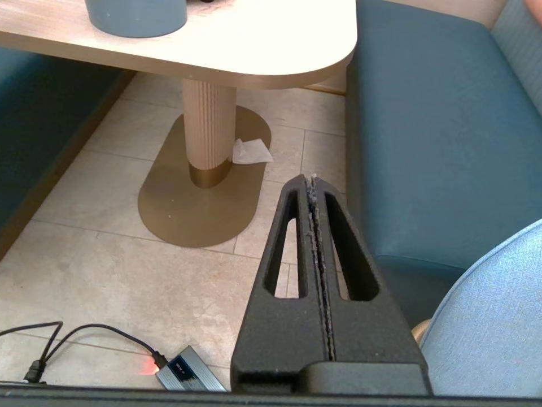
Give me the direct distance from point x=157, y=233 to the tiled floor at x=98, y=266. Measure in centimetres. 18.3 cm
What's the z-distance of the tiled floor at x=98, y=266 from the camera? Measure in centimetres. 101.2 cm
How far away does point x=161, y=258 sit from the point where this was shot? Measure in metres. 1.047 m
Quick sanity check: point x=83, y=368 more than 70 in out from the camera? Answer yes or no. no
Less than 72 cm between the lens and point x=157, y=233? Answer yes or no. no
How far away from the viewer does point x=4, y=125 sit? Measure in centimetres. 87.8 cm
